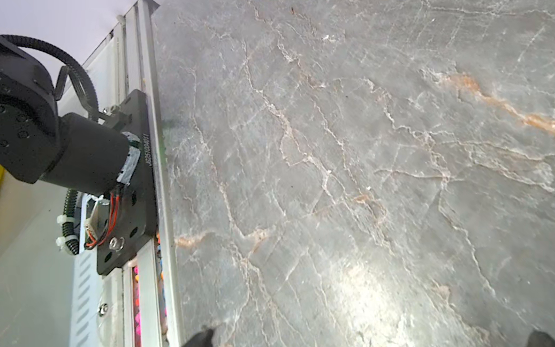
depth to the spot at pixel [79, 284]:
0.408 metres
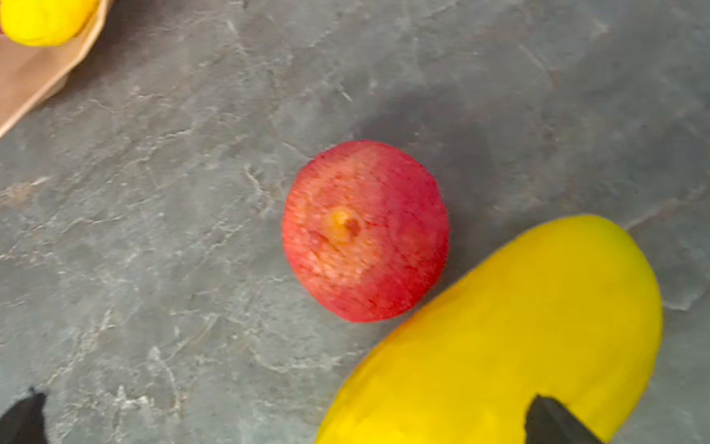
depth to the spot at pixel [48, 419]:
0.268 metres
